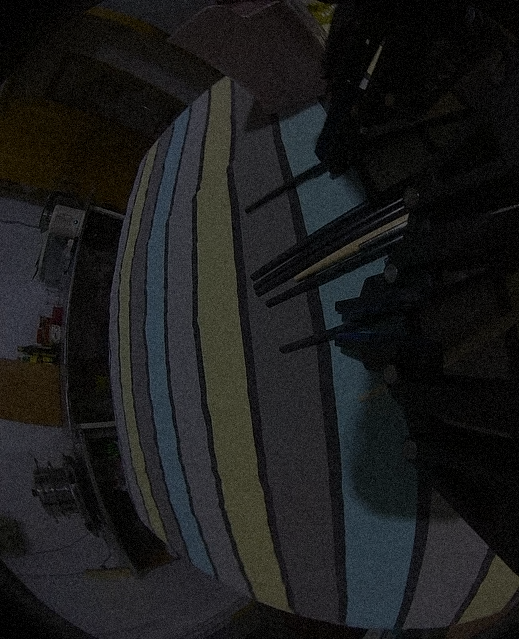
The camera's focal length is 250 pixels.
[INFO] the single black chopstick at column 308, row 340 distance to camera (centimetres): 13.6
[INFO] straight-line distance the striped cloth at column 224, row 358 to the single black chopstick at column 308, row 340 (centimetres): 6.7
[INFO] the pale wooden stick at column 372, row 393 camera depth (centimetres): 11.3
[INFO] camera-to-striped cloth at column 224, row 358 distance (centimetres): 17.1
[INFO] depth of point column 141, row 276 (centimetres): 26.9
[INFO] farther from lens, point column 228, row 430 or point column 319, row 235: point column 228, row 430
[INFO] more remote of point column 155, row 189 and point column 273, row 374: point column 155, row 189
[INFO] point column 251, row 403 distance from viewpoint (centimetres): 15.3
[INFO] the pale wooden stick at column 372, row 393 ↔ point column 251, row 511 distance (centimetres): 13.0
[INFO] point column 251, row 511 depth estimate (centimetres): 14.3
